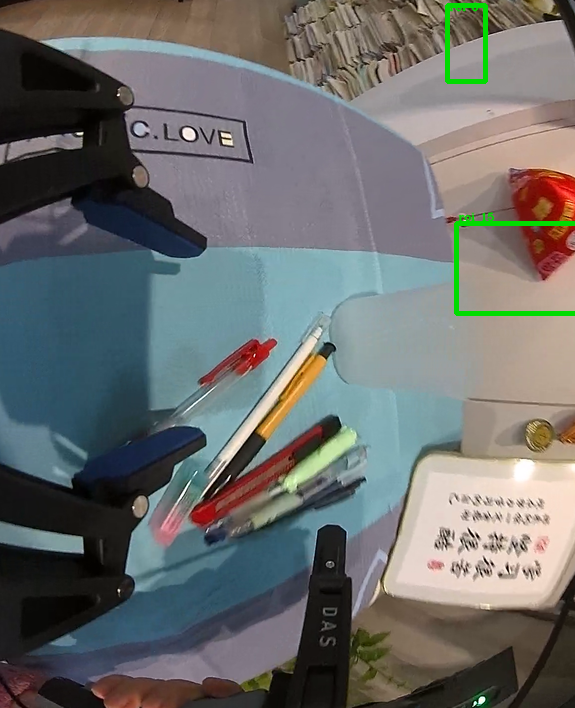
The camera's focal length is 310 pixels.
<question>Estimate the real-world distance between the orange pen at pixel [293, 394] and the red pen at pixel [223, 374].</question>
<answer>roughly 4.8 cm</answer>
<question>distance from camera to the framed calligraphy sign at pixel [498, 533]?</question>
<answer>roughly 23.1 cm</answer>
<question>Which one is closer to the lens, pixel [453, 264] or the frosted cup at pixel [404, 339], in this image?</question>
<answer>the frosted cup at pixel [404, 339]</answer>
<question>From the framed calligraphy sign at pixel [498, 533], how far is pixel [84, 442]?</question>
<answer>roughly 38.6 cm</answer>
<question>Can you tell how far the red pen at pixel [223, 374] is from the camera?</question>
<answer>roughly 16.9 cm</answer>
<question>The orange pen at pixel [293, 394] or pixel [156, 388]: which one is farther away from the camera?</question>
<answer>the orange pen at pixel [293, 394]</answer>
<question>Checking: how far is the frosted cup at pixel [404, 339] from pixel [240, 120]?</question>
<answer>roughly 18.9 cm</answer>
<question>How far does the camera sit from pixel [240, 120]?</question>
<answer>roughly 16.9 cm</answer>
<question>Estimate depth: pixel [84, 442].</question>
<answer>roughly 12.2 cm</answer>
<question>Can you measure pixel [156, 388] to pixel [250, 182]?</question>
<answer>roughly 14.2 cm</answer>
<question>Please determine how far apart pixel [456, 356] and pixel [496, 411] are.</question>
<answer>roughly 50.3 cm</answer>
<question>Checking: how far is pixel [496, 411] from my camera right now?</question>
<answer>roughly 50.5 cm</answer>
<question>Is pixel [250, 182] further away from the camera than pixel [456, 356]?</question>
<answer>yes</answer>
